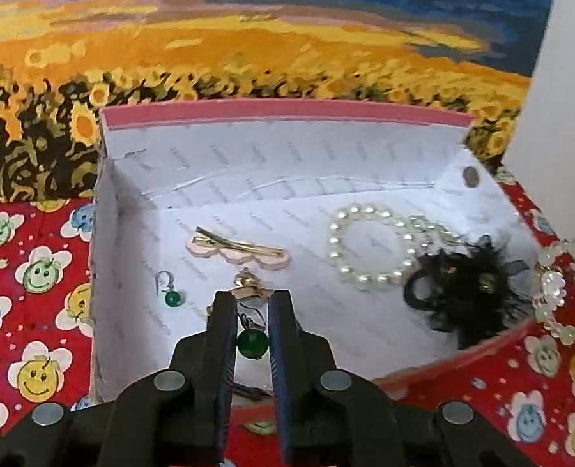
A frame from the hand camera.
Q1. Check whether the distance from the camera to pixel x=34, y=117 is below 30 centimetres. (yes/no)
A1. Yes.

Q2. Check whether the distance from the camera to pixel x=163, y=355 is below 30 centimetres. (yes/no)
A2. Yes.

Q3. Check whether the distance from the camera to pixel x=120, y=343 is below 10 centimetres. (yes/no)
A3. No.

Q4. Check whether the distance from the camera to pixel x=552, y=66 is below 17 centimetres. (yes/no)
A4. No.

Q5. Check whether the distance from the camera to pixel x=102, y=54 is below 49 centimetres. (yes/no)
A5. Yes.

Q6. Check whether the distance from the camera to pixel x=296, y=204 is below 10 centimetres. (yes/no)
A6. No.

